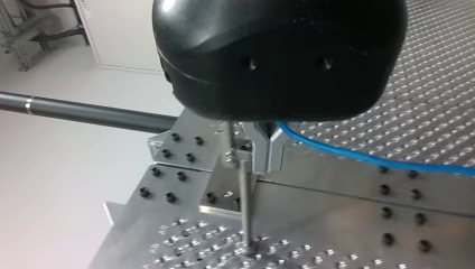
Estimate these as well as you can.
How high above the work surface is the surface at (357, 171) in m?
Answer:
0.000
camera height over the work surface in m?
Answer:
0.280
